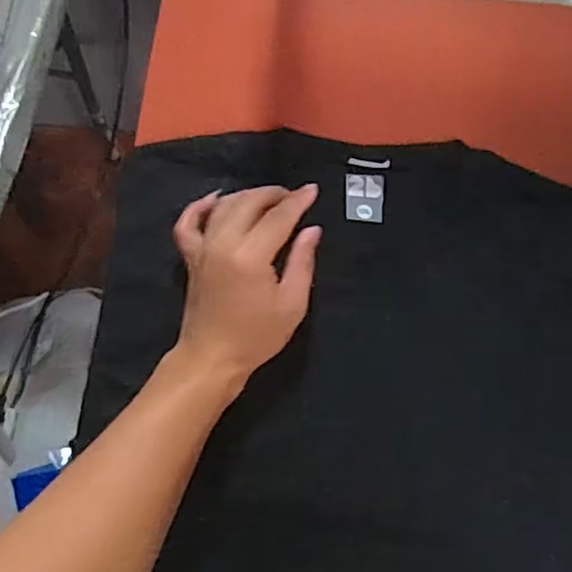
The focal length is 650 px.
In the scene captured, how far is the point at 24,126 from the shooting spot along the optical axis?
730 millimetres

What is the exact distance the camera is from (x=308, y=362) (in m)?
0.499

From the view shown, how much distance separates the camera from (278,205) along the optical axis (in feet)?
1.523

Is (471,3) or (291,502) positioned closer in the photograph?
(291,502)

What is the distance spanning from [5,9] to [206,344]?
21.36 inches

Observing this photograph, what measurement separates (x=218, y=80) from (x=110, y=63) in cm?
62.1

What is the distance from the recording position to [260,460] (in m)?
0.480

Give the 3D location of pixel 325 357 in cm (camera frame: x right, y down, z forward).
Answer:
(2.9, 5.3, 50.5)

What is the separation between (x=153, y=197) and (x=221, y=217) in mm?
94

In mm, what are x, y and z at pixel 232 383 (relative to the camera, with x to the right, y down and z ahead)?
(-35, 62, 435)

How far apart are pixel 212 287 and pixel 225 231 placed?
0.135 feet

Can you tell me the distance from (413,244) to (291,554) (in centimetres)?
24.4

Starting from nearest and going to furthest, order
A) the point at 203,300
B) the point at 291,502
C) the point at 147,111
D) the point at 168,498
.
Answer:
the point at 168,498
the point at 203,300
the point at 291,502
the point at 147,111

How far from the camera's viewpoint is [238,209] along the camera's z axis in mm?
464

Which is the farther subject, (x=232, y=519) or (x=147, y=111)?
(x=147, y=111)

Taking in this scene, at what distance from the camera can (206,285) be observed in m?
0.438

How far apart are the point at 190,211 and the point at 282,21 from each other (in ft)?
0.732

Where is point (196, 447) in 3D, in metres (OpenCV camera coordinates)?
(-0.056, 0.099, 0.418)

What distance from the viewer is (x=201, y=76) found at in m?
0.563

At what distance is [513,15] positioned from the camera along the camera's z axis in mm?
602

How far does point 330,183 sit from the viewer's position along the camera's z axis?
1.736ft

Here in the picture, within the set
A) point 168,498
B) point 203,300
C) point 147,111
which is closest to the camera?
point 168,498

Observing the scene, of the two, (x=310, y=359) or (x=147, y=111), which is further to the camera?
(x=147, y=111)
